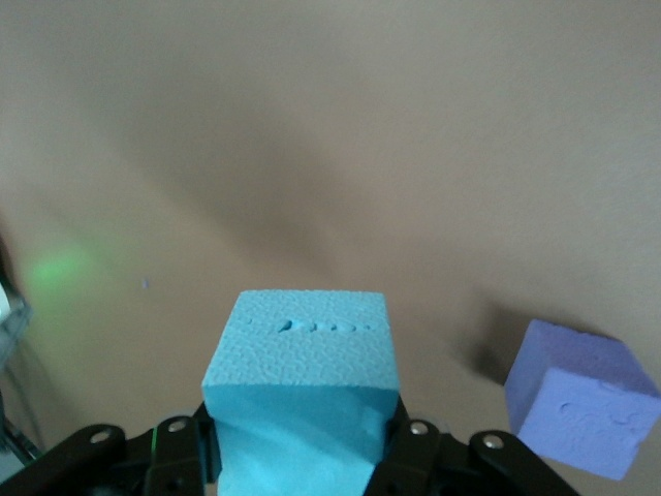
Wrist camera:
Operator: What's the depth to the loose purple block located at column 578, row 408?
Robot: 215 mm
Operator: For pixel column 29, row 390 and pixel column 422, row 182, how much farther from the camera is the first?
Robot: 205 mm
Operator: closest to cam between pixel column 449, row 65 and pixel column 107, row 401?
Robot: pixel column 449, row 65
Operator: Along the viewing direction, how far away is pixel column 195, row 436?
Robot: 111 mm
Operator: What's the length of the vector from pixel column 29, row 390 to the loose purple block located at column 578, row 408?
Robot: 558 mm
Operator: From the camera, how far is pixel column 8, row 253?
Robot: 404 mm
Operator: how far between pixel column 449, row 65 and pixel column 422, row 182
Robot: 71 mm
